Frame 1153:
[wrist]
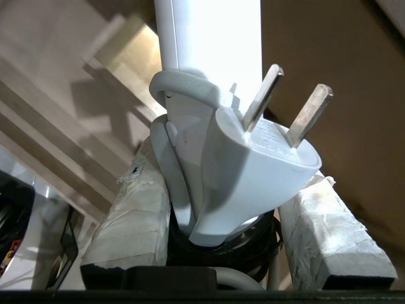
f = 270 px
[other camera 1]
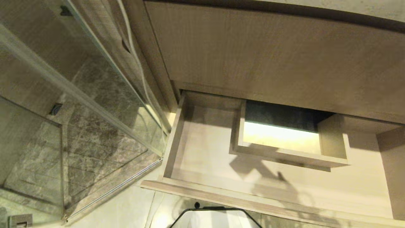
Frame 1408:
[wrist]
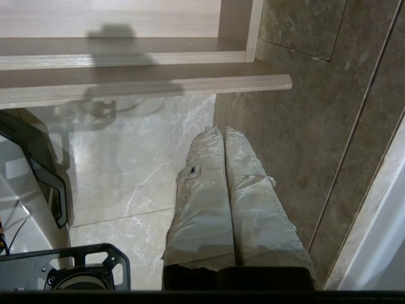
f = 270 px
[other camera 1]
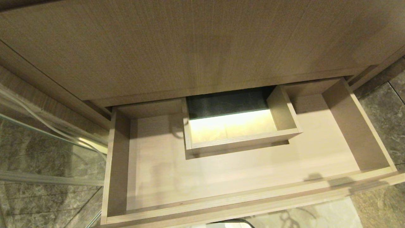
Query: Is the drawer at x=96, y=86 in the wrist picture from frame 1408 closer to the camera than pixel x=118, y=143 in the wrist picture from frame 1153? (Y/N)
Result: Y
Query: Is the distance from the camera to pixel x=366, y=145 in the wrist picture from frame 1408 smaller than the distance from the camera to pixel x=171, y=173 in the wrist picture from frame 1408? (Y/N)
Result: Y
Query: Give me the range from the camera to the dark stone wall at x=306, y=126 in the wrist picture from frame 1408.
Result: 0.503 m
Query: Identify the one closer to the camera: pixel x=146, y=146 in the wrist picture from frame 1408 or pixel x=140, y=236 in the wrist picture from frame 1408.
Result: pixel x=146, y=146 in the wrist picture from frame 1408
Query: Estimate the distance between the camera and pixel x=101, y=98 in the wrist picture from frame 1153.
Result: 0.581 m
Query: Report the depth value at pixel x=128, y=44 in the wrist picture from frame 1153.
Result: 0.583 m
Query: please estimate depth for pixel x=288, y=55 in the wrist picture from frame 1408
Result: 0.530 m
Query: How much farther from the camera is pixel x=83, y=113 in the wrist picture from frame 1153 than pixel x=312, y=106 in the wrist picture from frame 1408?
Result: 0.097 m
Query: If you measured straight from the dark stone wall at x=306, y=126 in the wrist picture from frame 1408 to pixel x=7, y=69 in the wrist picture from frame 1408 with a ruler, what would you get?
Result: 0.478 m
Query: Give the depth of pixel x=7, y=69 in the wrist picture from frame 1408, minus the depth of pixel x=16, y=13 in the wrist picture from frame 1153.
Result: -0.174 m
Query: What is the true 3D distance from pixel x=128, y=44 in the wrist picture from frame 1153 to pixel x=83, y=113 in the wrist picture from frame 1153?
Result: 0.178 m
